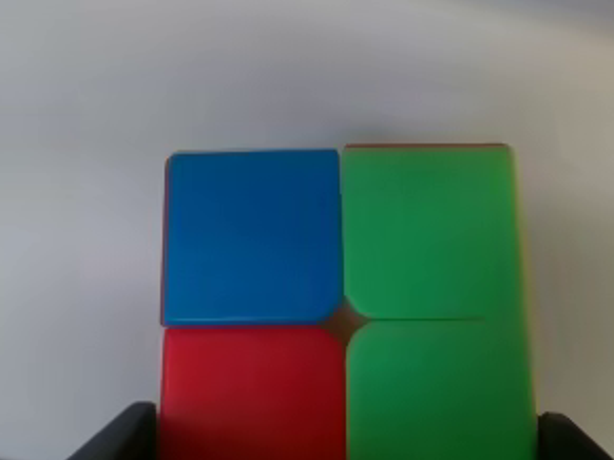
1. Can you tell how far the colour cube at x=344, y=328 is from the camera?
3.5 inches
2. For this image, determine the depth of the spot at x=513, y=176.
3.6 inches
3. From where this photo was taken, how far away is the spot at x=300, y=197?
3.6 inches
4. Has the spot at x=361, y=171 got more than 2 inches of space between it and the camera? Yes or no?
yes
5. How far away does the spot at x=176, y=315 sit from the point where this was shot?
3.5 inches
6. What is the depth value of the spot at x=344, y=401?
3.4 inches
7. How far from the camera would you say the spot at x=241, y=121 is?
7.1 inches
